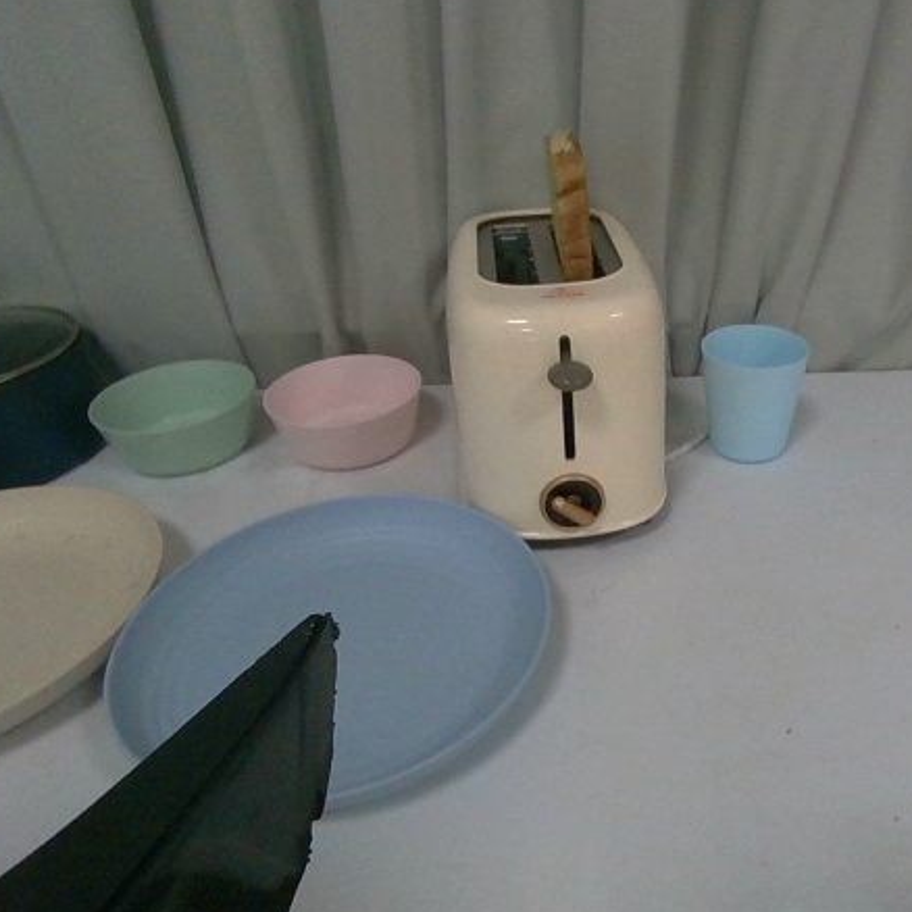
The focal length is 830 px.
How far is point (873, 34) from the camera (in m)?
0.563
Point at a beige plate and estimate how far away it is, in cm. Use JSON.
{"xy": [23, 577], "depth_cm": 51.3}
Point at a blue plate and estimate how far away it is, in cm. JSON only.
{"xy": [436, 594], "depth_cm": 49.1}
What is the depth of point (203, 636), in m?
0.459
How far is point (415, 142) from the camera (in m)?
0.595
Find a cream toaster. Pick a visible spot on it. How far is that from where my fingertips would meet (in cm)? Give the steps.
Where the fingertips would meet: at (639, 619), depth: about 10.0 cm
Cream toaster: at (556, 359), depth: about 46.4 cm
Ahead = object depth - fingertip depth = 46.4 - 10.0 = 36.4 cm
Right of the fingertips: about -1.7 cm
Down from the fingertips: about -6.4 cm
Straight-line distance = sqrt(ahead^2 + right^2 + down^2) = sqrt(36.4^2 + (-1.7)^2 + (-6.4)^2) = 37.0 cm
